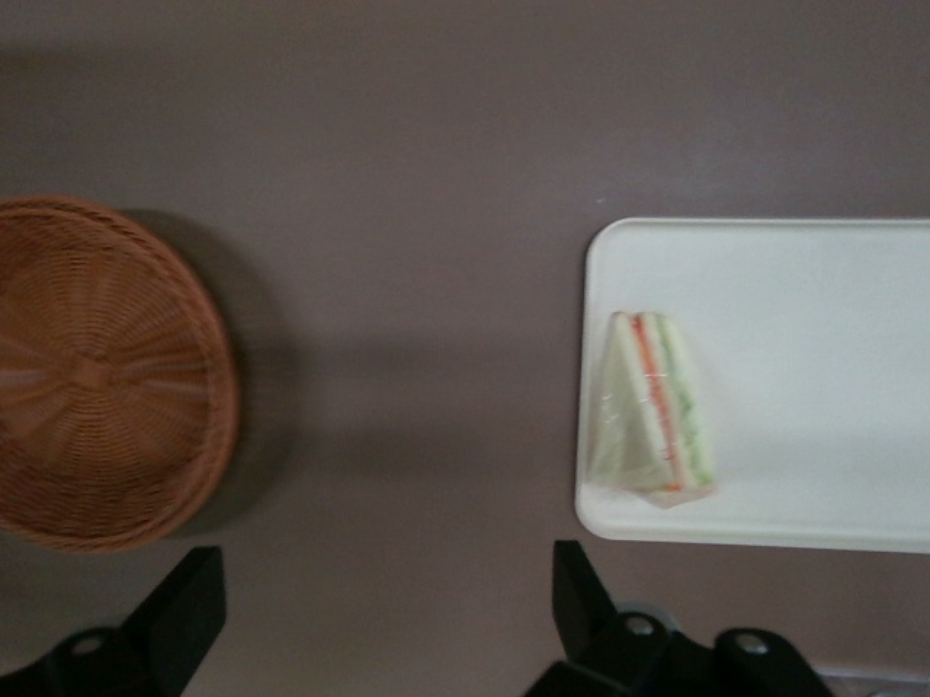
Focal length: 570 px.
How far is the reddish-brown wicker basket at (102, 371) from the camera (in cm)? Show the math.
Physical span ≈ 27.5 cm
Edges: (121, 214), (121, 549)
Span in the image = 549 - 214 = 335 px
Distance = focal length * physical span / span in the image = 570 * 27.5 / 335 = 46.8 cm
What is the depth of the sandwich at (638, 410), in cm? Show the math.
Physical span ≈ 8.8 cm
Edges: (590, 410), (699, 410)
Span in the image = 699 - 590 = 109 px
Distance = focal length * physical span / span in the image = 570 * 8.8 / 109 = 46.0 cm
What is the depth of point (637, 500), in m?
0.48
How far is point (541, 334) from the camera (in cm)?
46.5
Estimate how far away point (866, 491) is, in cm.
46.2
